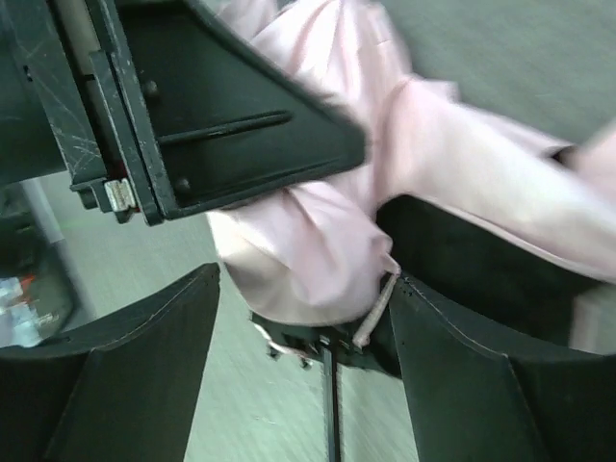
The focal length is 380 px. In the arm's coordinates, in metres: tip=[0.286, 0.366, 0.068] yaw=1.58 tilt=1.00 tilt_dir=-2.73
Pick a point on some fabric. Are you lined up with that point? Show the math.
Fabric: pixel (304, 250)
Where the gripper would land if it went straight down: (302, 276)
Error right in the picture ≈ 0.011 m
Error up in the picture ≈ 0.011 m
Picture right, in the arm's axes = (cos(yaw), sin(yaw)) = (cos(1.58), sin(1.58)) = (-0.009, 1.000)
Picture up, in the arm's axes = (-sin(yaw), cos(yaw)) = (-1.000, -0.009)
Move = error right · picture right + error up · picture up = 0.011 · (-0.009, 1.000) + 0.011 · (-1.000, -0.009) = (-0.011, 0.011) m
Target = tip + move = (0.286, 0.366) + (-0.011, 0.011) = (0.275, 0.377) m
Length of the move = √((-0.011)² + 0.011²) = 0.016 m
Lined up (within 0.02 m)? 0.016 < 0.02, so yes
